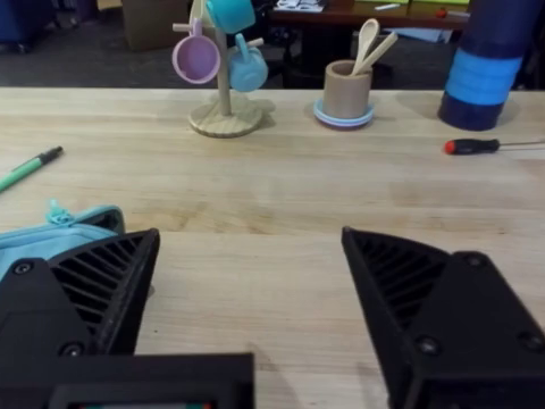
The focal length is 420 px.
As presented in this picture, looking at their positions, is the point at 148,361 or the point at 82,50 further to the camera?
the point at 82,50

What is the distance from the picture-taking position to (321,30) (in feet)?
4.47

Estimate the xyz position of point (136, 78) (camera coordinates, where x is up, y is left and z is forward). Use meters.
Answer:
(0.835, 0.902, 2.697)

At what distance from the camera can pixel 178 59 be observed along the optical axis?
478 millimetres

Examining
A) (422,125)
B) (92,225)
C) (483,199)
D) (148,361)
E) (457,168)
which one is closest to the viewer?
(148,361)

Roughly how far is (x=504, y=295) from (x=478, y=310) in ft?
0.04

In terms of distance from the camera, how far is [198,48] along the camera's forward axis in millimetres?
484

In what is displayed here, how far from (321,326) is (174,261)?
0.463 ft

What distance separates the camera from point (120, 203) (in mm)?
430

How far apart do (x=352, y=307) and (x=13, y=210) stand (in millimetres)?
352

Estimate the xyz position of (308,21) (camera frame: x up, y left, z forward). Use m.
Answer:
(0.559, -0.107, 1.265)

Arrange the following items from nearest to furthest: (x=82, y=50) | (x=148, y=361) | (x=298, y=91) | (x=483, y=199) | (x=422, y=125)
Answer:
1. (x=148, y=361)
2. (x=483, y=199)
3. (x=422, y=125)
4. (x=298, y=91)
5. (x=82, y=50)

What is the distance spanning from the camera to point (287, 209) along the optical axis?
1.410 ft

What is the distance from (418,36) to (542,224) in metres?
3.19

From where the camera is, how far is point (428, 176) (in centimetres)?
47.8

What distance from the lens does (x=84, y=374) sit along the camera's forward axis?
0.09 meters

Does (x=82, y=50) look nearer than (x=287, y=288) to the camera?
No

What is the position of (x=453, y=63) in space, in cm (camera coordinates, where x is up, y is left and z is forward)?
(17.8, -22.6, 53.4)

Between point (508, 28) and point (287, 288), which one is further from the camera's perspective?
point (508, 28)

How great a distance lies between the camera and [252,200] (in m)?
0.44

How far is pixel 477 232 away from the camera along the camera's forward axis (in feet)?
1.35

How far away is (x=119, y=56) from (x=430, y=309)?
3315 mm

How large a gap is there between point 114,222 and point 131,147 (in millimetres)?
206
